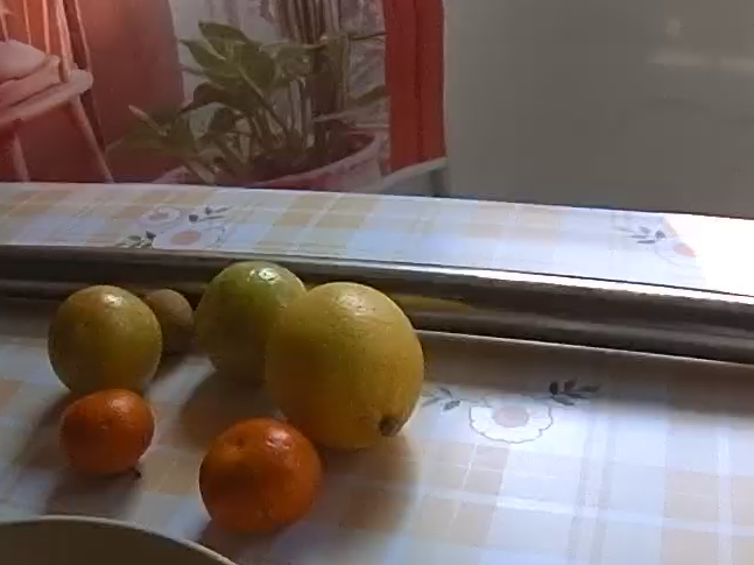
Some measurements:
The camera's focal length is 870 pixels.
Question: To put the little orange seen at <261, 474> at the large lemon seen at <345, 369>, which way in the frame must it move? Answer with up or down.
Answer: up

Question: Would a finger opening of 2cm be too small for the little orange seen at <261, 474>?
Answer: Yes

